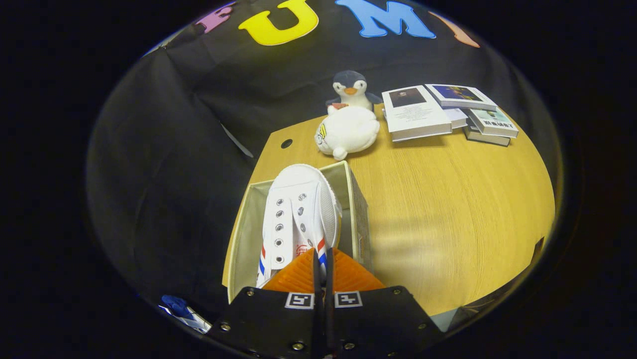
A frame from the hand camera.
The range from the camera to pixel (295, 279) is 9.0 cm.
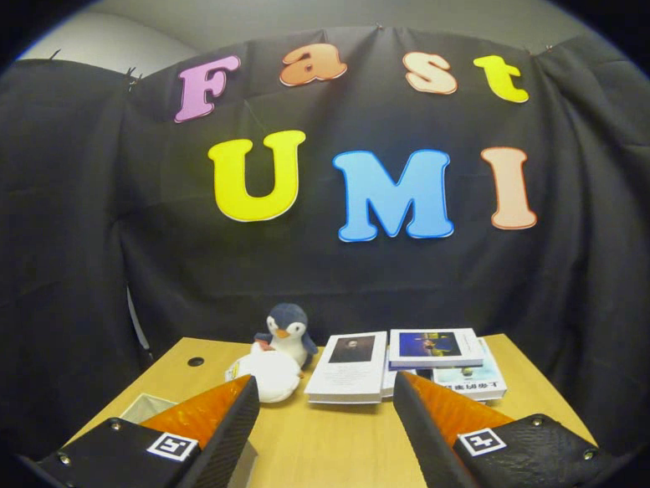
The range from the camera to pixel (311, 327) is 90.6 cm.
